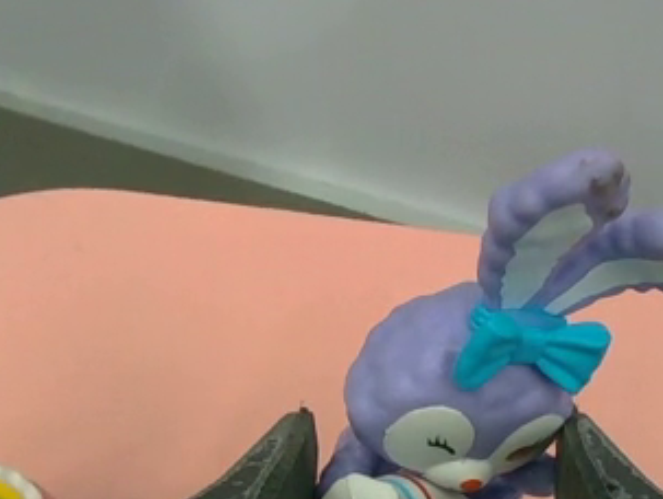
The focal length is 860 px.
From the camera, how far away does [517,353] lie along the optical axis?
0.12m

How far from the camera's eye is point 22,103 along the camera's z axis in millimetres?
919

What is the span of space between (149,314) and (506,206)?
199 mm

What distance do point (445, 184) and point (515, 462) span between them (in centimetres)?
68.0

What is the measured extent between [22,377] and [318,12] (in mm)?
501

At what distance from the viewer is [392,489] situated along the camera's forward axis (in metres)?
0.10

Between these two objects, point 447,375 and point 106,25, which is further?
point 106,25

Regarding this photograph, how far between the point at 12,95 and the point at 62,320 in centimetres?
70.6

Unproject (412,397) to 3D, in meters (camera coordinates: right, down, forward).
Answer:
(0.012, 0.022, 0.124)

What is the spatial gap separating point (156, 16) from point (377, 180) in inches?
9.43

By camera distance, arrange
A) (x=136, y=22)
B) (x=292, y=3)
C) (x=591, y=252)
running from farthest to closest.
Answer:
1. (x=136, y=22)
2. (x=292, y=3)
3. (x=591, y=252)

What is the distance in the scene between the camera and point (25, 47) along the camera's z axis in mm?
877

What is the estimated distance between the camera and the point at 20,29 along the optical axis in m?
0.86

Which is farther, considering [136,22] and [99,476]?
[136,22]

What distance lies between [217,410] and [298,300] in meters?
0.05

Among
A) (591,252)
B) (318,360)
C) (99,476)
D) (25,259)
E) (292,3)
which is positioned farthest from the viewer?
(292,3)

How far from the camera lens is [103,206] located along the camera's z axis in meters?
0.32

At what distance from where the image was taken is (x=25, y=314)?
0.950 feet

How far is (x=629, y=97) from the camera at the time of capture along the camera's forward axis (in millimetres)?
652

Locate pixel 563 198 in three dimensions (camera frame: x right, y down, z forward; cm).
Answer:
(2.9, -0.6, 10.5)

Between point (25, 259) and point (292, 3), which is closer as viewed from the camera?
point (25, 259)

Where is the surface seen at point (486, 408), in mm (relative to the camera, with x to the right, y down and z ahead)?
(23, 23, 124)

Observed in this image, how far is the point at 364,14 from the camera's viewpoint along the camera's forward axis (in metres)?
0.70
